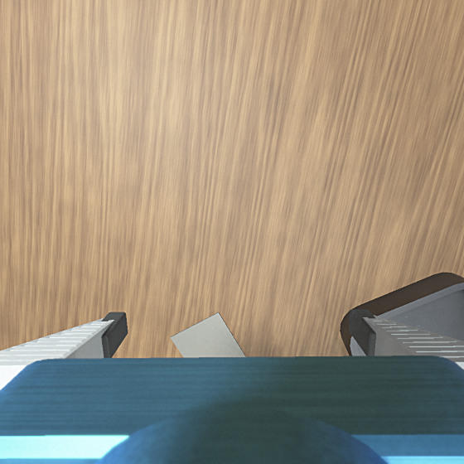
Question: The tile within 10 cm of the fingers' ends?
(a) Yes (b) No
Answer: b

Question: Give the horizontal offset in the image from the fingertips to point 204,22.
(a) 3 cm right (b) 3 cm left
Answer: b

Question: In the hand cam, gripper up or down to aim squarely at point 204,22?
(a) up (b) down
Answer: a

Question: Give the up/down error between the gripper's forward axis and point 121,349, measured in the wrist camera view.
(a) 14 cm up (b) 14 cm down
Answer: b

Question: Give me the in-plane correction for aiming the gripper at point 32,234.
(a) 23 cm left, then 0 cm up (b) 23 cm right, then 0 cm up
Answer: a

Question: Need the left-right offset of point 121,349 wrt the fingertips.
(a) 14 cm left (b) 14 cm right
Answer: a

